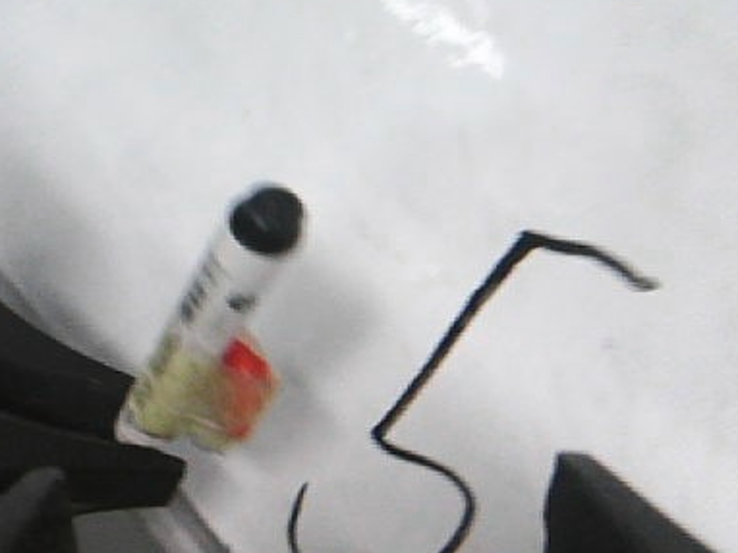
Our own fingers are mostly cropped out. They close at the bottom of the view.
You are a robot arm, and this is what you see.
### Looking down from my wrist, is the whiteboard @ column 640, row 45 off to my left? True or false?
False

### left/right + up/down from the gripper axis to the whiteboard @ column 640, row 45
Right by 7.8 cm, then up by 4.3 cm

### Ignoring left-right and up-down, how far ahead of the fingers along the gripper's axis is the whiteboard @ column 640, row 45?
12.7 cm

